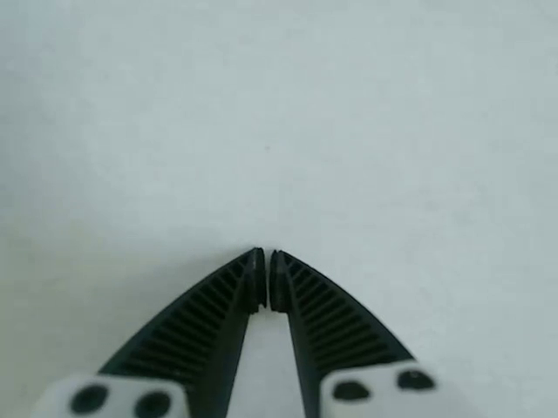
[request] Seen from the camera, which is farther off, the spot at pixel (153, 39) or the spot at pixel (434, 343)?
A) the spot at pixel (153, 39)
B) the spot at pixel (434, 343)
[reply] B
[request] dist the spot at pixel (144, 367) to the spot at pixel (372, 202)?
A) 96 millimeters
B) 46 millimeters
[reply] A
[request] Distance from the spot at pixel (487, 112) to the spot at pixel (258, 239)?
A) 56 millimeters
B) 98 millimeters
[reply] B
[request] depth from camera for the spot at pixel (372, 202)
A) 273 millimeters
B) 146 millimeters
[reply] B
